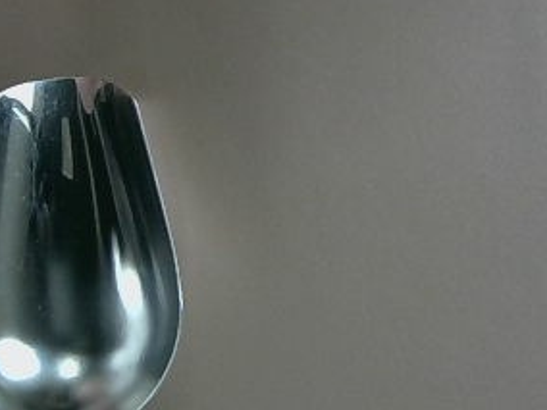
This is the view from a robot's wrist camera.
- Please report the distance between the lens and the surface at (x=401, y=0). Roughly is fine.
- 39 cm.
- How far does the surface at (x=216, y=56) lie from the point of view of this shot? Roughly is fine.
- 39 cm.
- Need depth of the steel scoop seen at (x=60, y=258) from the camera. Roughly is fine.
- 37 cm.
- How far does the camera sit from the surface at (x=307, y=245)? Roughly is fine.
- 40 cm.
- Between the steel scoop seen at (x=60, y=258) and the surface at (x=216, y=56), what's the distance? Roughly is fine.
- 11 cm.
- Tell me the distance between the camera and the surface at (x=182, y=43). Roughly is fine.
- 39 cm.
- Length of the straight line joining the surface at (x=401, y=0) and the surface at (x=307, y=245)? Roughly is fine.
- 12 cm.
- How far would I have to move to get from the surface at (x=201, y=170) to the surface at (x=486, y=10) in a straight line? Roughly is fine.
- 15 cm.
